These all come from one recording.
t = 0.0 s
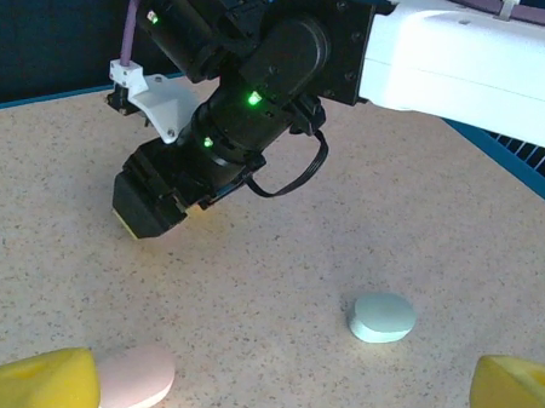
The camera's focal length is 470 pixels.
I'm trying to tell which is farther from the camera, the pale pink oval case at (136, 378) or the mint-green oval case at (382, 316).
the mint-green oval case
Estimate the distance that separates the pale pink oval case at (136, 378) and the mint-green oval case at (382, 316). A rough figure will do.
8 inches
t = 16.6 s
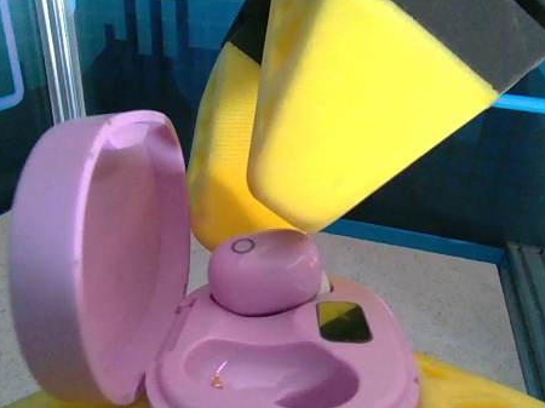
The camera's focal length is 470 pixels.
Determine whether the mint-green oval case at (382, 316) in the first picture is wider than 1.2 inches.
yes
